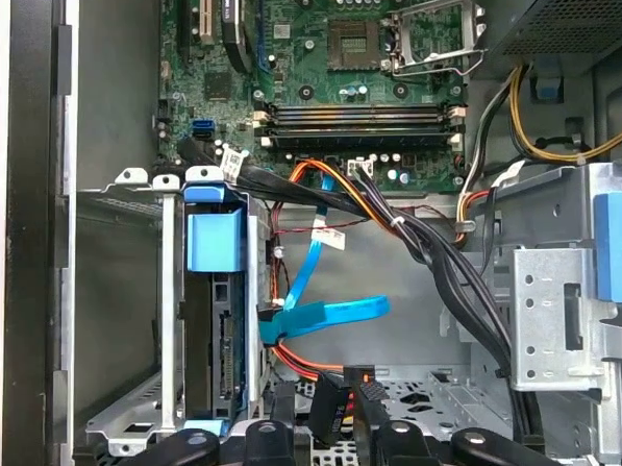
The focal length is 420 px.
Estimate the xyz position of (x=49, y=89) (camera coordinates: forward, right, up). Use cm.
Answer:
(17.4, -11.2, 6.2)

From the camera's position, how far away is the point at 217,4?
0.335m

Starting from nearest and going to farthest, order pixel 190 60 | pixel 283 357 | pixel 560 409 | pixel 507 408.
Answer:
1. pixel 560 409
2. pixel 283 357
3. pixel 507 408
4. pixel 190 60

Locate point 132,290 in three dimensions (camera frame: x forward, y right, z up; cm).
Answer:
(28.7, -12.6, -4.0)

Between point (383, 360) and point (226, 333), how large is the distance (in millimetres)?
188

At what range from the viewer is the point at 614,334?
175 millimetres

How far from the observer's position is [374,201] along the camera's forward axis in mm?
274

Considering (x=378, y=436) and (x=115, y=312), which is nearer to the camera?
(x=378, y=436)

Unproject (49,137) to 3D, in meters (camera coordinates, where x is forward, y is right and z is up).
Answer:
(0.173, -0.112, 0.041)

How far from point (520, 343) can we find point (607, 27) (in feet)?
0.732

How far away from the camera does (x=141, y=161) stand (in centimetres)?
28.9

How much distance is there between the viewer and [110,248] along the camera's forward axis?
0.258 metres

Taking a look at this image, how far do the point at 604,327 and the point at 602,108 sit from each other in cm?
23.0

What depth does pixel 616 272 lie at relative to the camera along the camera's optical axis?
0.170 m

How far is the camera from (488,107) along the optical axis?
1.058 feet

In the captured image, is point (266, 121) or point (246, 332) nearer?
point (246, 332)

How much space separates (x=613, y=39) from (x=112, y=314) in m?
0.375

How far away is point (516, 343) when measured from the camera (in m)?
0.177

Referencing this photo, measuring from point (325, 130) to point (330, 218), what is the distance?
6.9cm

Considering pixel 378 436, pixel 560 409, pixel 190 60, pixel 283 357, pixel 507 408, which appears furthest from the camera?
pixel 190 60

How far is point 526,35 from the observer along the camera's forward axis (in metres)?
0.277

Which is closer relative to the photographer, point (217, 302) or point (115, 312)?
point (217, 302)

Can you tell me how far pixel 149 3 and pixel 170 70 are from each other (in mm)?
49
